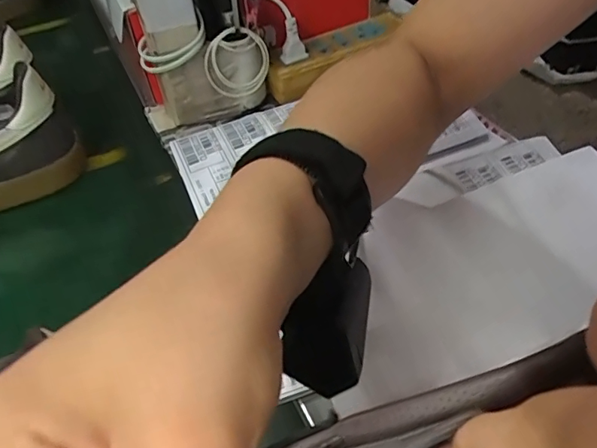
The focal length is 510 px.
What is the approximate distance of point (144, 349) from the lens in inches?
4.56

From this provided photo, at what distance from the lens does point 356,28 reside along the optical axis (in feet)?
1.708

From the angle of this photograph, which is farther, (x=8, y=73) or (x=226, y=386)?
(x=8, y=73)

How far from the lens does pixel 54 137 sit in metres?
0.456

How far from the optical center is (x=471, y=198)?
1.155ft

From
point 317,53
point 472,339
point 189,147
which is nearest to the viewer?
point 472,339

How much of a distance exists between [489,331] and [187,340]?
0.221 meters

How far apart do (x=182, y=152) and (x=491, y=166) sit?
0.821 feet

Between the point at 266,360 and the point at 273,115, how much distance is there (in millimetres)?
356

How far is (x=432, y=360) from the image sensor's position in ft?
0.917

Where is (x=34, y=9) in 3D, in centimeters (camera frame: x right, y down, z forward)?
(-38.0, -31.0, 74.2)

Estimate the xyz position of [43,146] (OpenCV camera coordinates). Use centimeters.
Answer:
(-22.3, -6.7, 45.0)

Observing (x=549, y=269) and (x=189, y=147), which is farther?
(x=189, y=147)

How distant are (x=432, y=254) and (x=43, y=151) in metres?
0.344

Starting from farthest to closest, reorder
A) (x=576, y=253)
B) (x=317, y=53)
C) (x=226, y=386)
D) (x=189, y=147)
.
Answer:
(x=317, y=53)
(x=189, y=147)
(x=576, y=253)
(x=226, y=386)

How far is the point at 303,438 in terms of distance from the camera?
0.118m

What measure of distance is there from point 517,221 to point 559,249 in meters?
0.031

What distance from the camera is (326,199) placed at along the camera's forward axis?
0.622 ft

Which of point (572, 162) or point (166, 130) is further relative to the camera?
point (166, 130)

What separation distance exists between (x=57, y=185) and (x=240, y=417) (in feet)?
1.402

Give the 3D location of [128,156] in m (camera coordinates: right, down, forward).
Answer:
(-0.164, -0.065, 0.494)

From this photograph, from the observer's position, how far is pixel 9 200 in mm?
449

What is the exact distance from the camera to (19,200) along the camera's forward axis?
0.454 metres
